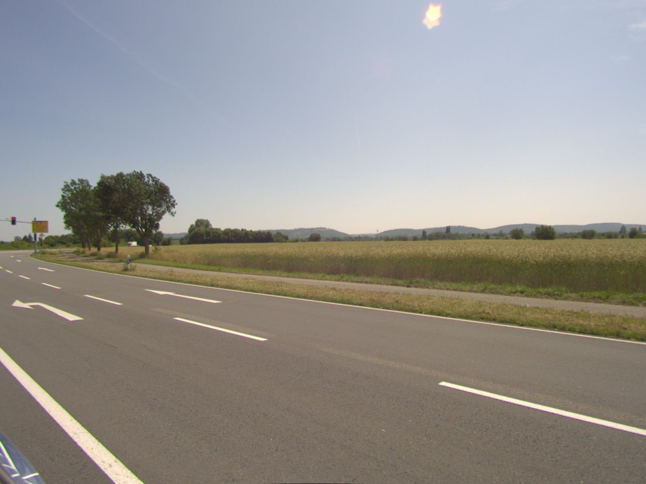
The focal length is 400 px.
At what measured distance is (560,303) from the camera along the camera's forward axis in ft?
36.5

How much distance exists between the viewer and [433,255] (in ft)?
56.5

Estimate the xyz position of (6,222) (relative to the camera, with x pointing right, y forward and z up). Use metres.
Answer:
(-52.76, 66.39, 3.08)

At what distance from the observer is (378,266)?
19193 mm

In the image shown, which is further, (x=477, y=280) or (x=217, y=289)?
(x=477, y=280)

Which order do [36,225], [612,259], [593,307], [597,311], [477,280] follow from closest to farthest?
[597,311]
[593,307]
[612,259]
[477,280]
[36,225]

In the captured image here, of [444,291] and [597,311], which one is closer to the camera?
[597,311]

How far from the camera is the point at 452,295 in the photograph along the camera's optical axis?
521 inches

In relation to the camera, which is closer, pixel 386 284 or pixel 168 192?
pixel 386 284

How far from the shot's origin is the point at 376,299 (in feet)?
35.4

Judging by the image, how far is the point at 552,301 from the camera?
11915 millimetres

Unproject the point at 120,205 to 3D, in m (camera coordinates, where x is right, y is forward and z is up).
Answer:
(-21.79, 43.01, 3.85)

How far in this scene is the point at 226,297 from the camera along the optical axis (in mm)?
12163

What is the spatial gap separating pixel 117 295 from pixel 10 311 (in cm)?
344

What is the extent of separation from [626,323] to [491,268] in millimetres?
7968

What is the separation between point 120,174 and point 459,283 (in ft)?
131

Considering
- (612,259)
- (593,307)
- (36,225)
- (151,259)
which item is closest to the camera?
(593,307)

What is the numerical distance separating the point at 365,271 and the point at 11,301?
13788 millimetres

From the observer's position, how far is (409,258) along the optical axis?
59.1ft

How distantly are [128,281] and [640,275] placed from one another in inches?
778

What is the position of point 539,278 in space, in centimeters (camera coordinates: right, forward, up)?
(768, 1443, -126)

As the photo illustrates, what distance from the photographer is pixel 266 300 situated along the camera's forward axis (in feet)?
38.4

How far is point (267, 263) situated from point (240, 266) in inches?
128
